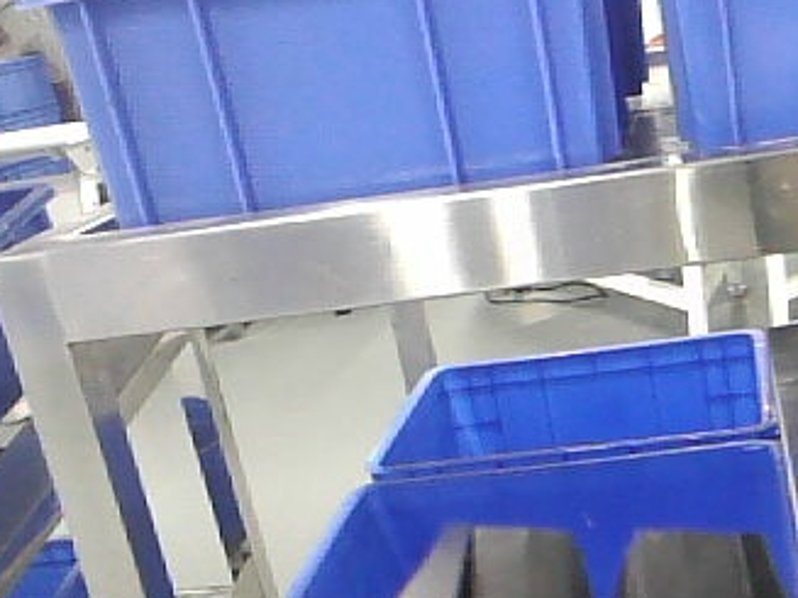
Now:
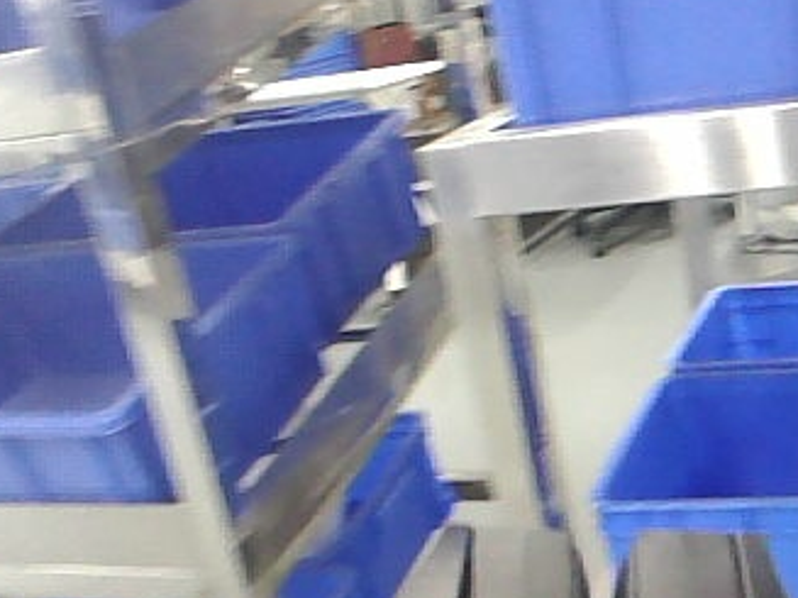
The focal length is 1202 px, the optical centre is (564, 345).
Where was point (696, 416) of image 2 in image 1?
[404, 528]
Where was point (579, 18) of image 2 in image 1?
[184, 93]
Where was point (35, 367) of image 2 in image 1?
out of view
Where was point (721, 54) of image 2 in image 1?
[362, 136]
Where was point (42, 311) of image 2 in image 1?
out of view
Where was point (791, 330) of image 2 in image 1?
[517, 411]
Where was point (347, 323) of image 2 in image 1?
out of view
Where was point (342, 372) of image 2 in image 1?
out of view
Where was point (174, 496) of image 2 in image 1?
out of view
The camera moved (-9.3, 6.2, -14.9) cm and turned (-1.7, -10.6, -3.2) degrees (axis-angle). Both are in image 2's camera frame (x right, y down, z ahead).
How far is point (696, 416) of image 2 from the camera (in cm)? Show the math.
Match in image 1: (404, 528)
Lens distortion: small
Corrected for the turn = (404, 528) rotated by (1.7, 10.6, 3.2) degrees = (619, 487)
Disparity in x = 619 - 696 = -77 px
Pixels from centre = 619 - 564 = 55 px
Depth = (focal length * move right - pixels from centre * move ahead) / disparity = (1202 * (-9.3) - 55 * (-14.9)) / (-77) = (-11178.6 - (-819.5)) / (-77) = -10359.1 / (-77) = 134.5 cm
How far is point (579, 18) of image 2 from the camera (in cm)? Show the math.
Match in image 1: (184, 93)
Lens distortion: small
Corrected for the turn = (184, 93) rotated by (1.7, 10.6, 3.2) degrees = (431, 52)
Disparity in x = 431 - 579 = -148 px
Pixels from centre = 431 - 564 = -133 px
Depth = (focal length * move right - pixels from centre * move ahead) / disparity = (1202 * (-9.3) - (-133) * (-14.9)) / (-148) = (-11178.6 - 1981.7) / (-148) = -13160.3 / (-148) = 88.9 cm
